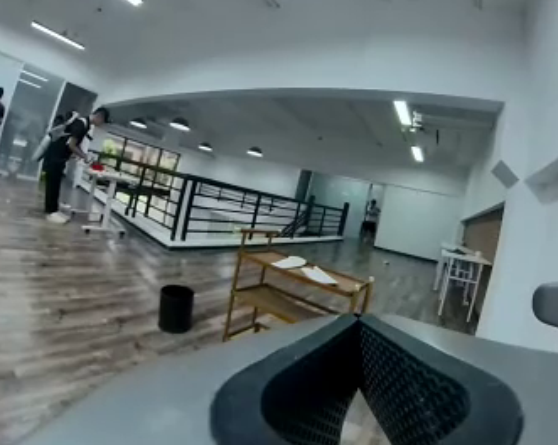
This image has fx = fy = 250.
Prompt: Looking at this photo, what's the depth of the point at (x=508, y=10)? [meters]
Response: 1.186 meters

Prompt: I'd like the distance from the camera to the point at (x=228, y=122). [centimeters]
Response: 660.1 centimeters

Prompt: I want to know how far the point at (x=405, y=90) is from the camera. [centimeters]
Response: 179.6 centimeters

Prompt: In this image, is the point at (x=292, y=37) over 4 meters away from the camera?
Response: No

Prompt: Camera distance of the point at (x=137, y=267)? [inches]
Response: 102.7 inches

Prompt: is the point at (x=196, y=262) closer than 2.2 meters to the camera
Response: No

